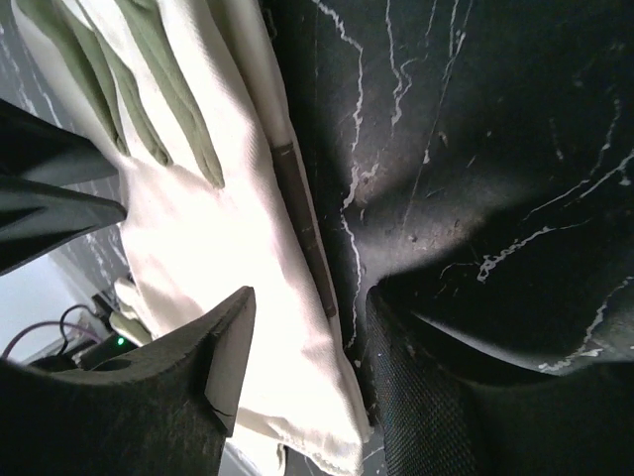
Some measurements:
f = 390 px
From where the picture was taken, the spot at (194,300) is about 22 centimetres away.
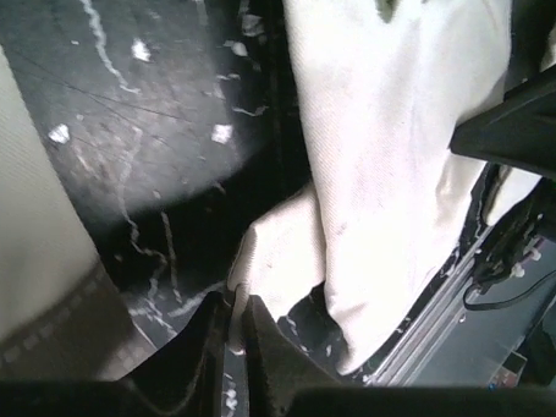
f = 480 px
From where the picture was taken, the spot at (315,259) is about 18 centimetres away.
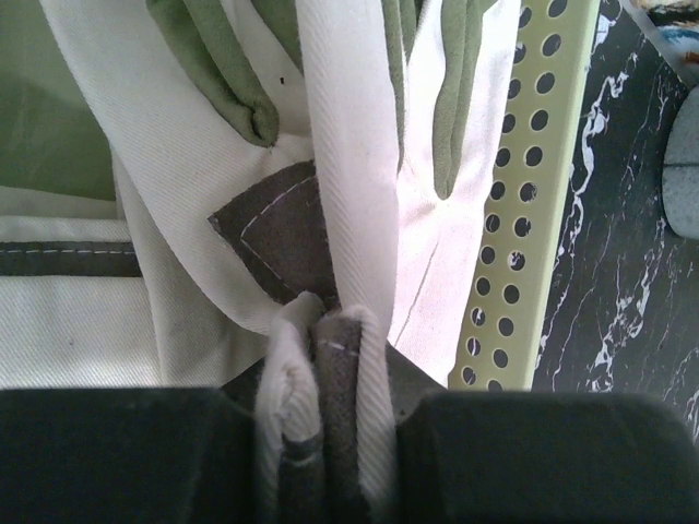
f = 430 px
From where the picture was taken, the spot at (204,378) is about 13 centimetres away.
